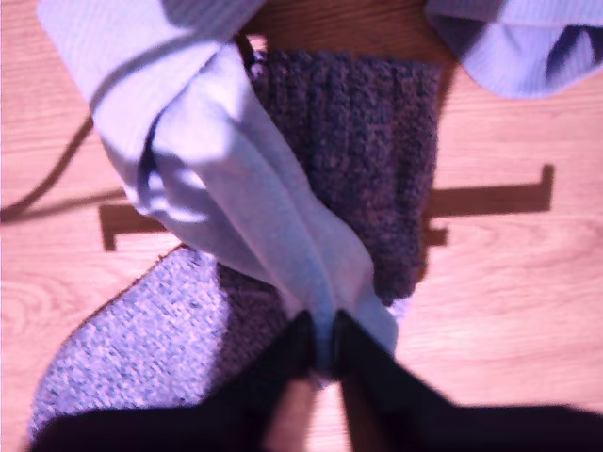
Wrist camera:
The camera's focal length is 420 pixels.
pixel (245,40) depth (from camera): 16 centimetres
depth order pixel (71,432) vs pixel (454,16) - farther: pixel (454,16)
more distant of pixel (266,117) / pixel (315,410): pixel (315,410)
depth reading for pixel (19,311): 19 centimetres
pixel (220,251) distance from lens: 16 centimetres
